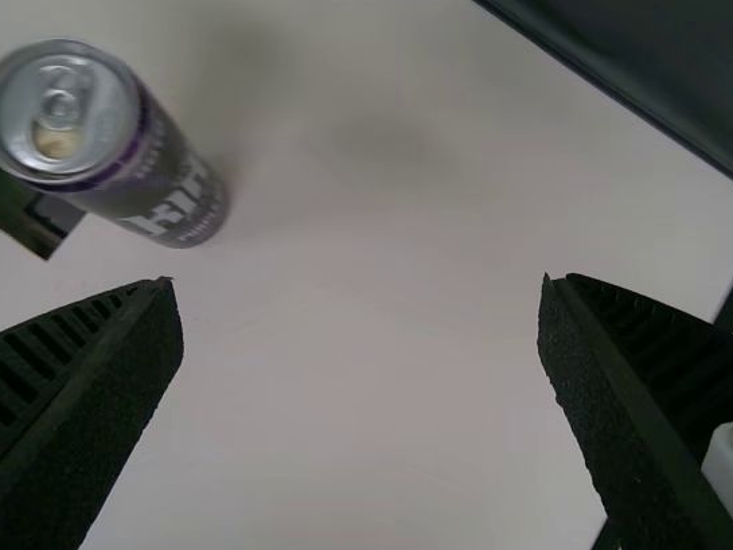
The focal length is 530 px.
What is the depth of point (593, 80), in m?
0.371
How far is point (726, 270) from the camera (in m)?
0.367
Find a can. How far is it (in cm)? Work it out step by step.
Location: (74, 124)
Endpoints: (76, 206), (140, 80)
Size in pixels = √((140 - 76)² + (206 - 80)²) = 141 px
Physical size ≈ 5.4 cm
Depth = focal length · physical size / size in pixels = 530 · 5.4 / 141 = 20.3 cm
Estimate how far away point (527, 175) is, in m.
0.359
